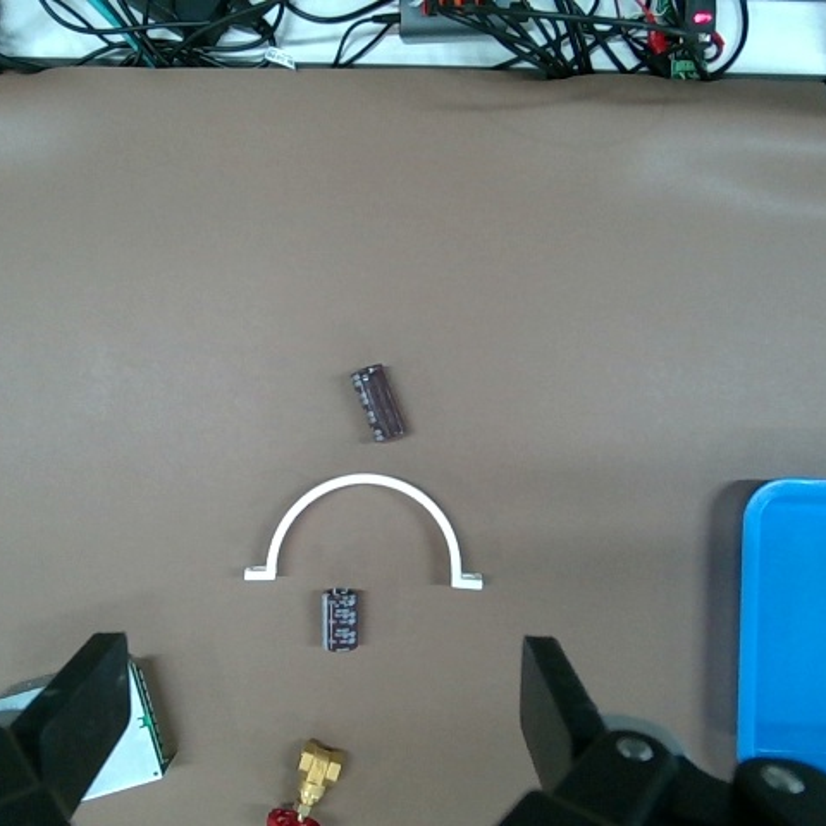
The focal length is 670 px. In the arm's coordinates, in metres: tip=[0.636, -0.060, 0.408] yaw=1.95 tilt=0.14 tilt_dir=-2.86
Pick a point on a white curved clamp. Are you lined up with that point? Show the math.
White curved clamp: pixel (264, 572)
Going straight down, the gripper lands at: (351, 516)
Gap right in the picture ≈ -0.073 m
Gap up in the picture ≈ -0.042 m
Picture right, in the arm's axes = (cos(yaw), sin(yaw)) = (cos(1.95), sin(1.95)) = (-0.370, 0.929)
Picture up, in the arm's axes = (-sin(yaw), cos(yaw)) = (-0.929, -0.370)
Move = gap right * picture right + gap up * picture up = -0.073 * (-0.370, 0.929) + (-0.042) * (-0.929, -0.370) = (0.066, -0.052) m
Target = tip + move = (0.636, -0.060) + (0.066, -0.052) = (0.702, -0.112) m
Distance to move = sqrt(0.066^2 + (-0.052)^2) = 0.084 m
Lined up (within 0.02 m)? 0.084 >= 0.02, so no
